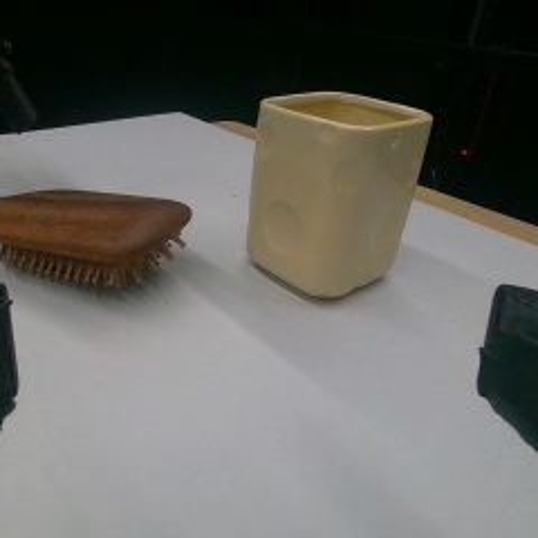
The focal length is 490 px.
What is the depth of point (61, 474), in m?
0.191
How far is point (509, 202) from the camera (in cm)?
162.2
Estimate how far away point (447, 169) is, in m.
1.897
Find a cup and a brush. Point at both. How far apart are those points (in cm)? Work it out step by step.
Cup: at (339, 140), depth ≈ 25.0 cm
Brush: at (93, 238), depth ≈ 27.1 cm
Offset in the image plane ≈ 14.0 cm
Depth offset = 27.1 - 25.0 = 2.1 cm
Total distance = √(offset in the image plane² + depth offset²) = √(14.0² + 2.1²) = 14.2 cm
